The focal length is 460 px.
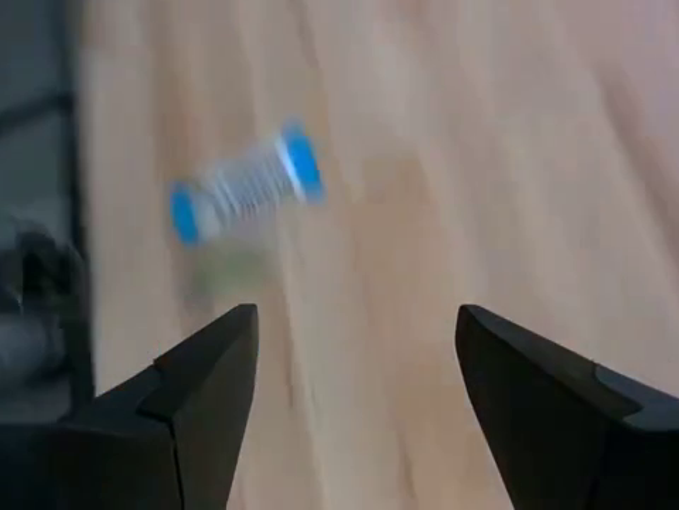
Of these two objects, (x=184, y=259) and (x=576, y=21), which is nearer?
(x=576, y=21)

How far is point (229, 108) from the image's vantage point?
300 mm

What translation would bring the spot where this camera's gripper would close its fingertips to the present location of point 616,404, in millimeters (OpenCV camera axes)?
(31, 3, -45)

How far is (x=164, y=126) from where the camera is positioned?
12.44 inches

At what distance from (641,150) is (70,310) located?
1.058ft

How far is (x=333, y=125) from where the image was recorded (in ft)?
0.888

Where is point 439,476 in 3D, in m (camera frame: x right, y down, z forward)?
(0.045, 0.100, 0.208)

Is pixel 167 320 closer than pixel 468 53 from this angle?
No

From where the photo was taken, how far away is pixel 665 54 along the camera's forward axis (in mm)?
219

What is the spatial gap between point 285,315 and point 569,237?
14.7cm

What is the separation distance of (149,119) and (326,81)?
0.441ft

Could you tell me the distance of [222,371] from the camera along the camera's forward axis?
7.6 centimetres

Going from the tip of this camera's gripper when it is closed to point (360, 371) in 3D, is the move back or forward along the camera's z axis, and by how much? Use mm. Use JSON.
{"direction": "forward", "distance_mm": 122}

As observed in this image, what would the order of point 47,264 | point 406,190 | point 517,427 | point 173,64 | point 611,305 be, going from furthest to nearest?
point 173,64, point 47,264, point 406,190, point 611,305, point 517,427

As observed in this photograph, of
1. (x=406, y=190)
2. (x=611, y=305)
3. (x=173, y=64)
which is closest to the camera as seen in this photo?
(x=611, y=305)

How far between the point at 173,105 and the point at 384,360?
0.747 feet

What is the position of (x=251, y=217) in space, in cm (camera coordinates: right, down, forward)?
(-5.3, -2.2, 27.3)

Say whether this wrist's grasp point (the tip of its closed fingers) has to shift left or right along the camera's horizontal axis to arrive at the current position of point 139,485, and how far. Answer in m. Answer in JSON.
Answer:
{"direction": "left", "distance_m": 0.028}

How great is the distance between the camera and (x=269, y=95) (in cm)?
29.2

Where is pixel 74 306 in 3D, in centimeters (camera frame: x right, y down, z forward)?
(-16.6, 3.2, 28.1)

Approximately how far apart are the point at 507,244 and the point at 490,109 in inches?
2.86

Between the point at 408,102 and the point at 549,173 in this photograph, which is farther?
the point at 408,102

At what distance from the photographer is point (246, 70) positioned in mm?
303

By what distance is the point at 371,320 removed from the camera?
0.772ft

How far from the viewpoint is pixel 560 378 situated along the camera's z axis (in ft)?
0.236

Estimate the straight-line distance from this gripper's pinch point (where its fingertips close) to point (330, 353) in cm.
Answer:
13.4
